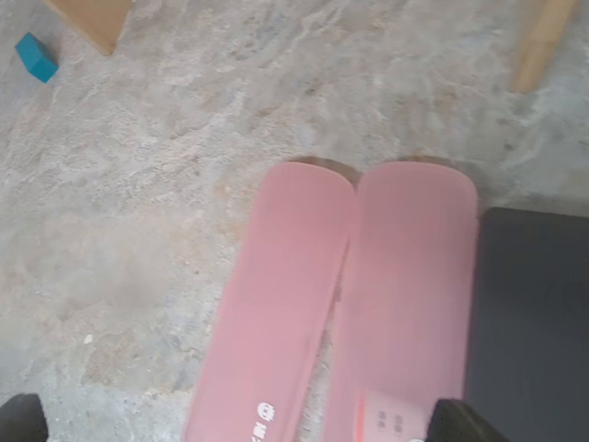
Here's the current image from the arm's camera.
In this image, how far are the gripper's fingertips from the pink cases seen at (273, 301)? Give it in mm. 205 mm.
